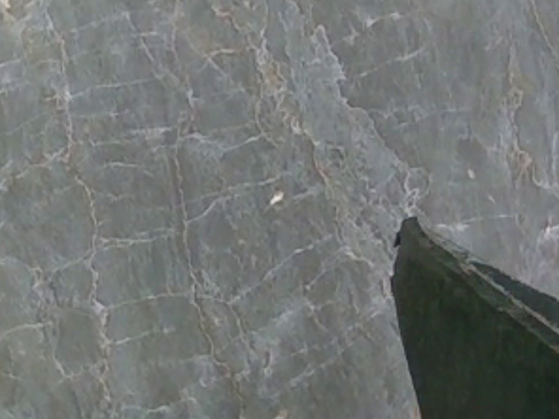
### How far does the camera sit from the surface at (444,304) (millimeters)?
128mm

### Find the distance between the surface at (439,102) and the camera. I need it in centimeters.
29.7cm

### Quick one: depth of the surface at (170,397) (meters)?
0.265m

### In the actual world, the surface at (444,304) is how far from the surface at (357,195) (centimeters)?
16.0cm

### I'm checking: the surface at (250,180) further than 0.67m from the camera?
No

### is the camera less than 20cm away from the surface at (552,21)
No

